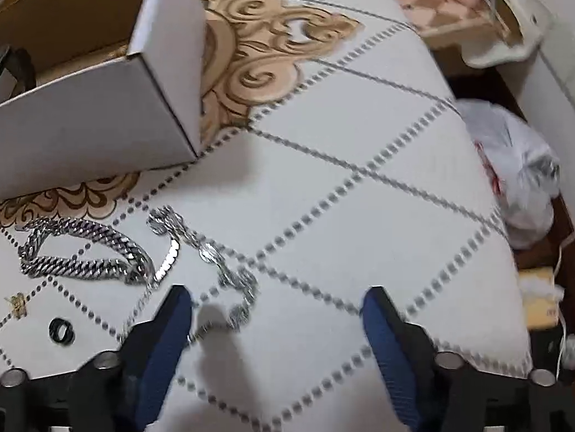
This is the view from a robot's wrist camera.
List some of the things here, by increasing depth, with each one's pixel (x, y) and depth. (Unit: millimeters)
- black ring: [61, 331], 135 mm
- silver chain bracelet: [136, 267], 144 mm
- white plastic bag: [523, 170], 425 mm

